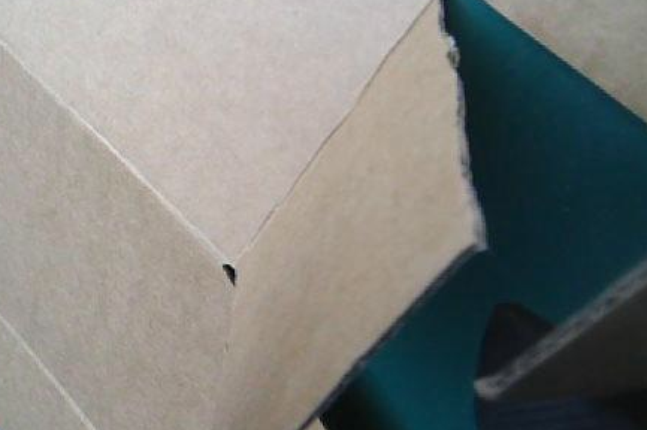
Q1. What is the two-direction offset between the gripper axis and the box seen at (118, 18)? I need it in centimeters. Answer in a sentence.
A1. The alignment correction needed for the box seen at (118, 18) in the end effector's frame is 3.1 centimeters to the left and 3.7 centimeters up.

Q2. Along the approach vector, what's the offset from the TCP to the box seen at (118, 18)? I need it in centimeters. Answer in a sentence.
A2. To be level with the box seen at (118, 18), the gripper must still advance 11.2 centimeters.

